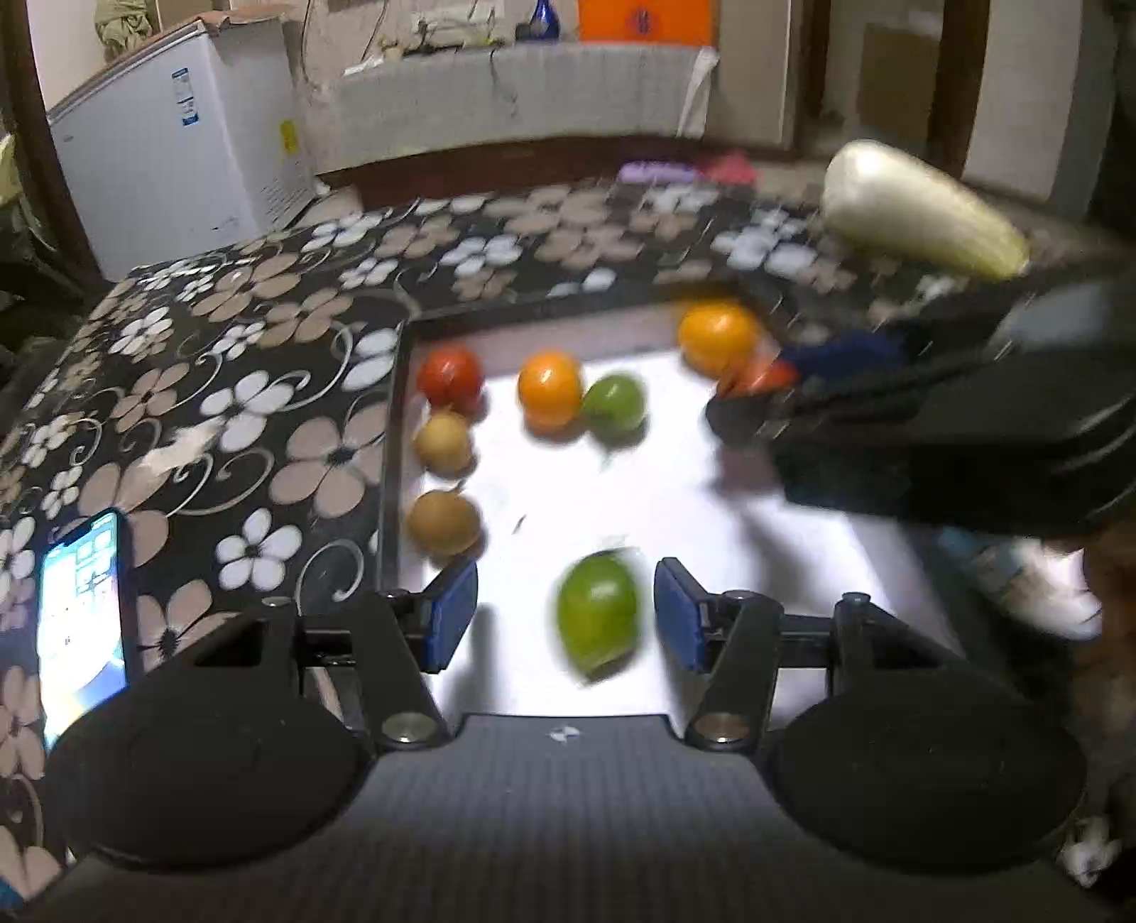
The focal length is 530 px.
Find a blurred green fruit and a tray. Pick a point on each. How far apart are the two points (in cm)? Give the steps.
Blurred green fruit: at (597, 615), depth ~ 14.3 cm
Tray: at (395, 455), depth ~ 19.2 cm
Gap across the image ~ 8.5 cm
Depth gap = 19.2 - 14.3 = 4.9 cm
Straight-line distance = sqrt(gap across the image**2 + depth gap**2) = sqrt(8.5**2 + 4.9**2) = 9.8 cm
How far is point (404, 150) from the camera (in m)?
1.495
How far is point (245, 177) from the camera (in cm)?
130.7
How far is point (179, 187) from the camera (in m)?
1.245
